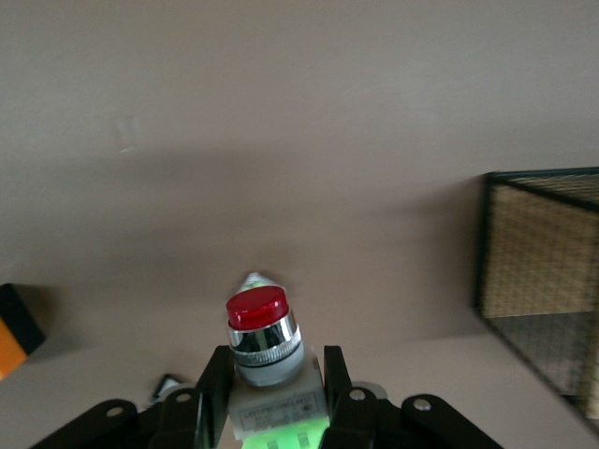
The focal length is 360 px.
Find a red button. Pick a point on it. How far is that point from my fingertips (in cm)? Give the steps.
Where the fingertips would meet: pixel (279, 365), depth ≈ 16.4 cm
Red button: pixel (255, 309), depth ≈ 13.2 cm
Ahead = object depth - fingertip depth = 13.2 - 16.4 = -3.2 cm
Right of the fingertips ≈ -0.7 cm
Down from the fingertips ≈ -3.3 cm
Straight-line distance = √(ahead² + right² + down²) = √((-3.2)² + (-0.7)² + (-3.3)²) = 4.6 cm
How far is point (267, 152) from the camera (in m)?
0.351
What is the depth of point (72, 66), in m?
0.323
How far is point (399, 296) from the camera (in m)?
0.402
